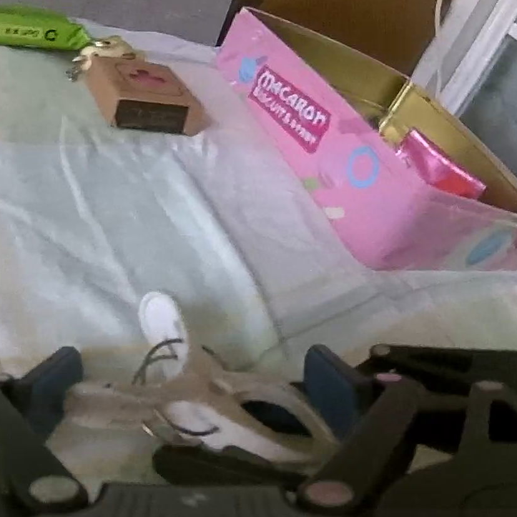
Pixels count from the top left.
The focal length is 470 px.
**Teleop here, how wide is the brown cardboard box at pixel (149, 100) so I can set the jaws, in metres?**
I'd say 0.076 metres.

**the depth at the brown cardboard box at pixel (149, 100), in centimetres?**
The brown cardboard box at pixel (149, 100) sits about 28.9 centimetres away.

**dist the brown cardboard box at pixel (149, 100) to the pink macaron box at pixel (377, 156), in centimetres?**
Roughly 15.1 centimetres.

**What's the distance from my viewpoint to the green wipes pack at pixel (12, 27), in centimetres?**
Somewhere near 29.7 centimetres.

